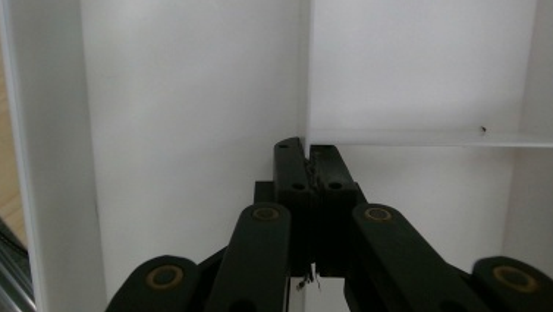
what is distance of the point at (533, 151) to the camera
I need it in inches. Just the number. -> 6.0
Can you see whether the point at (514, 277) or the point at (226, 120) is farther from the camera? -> point at (226, 120)
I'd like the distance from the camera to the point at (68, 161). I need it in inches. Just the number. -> 5.2
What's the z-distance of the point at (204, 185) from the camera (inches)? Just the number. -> 6.3
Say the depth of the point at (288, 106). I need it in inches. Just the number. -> 6.0
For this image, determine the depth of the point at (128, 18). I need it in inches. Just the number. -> 5.4
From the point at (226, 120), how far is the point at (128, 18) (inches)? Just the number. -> 2.4
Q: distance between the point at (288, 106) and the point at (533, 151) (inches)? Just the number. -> 4.7
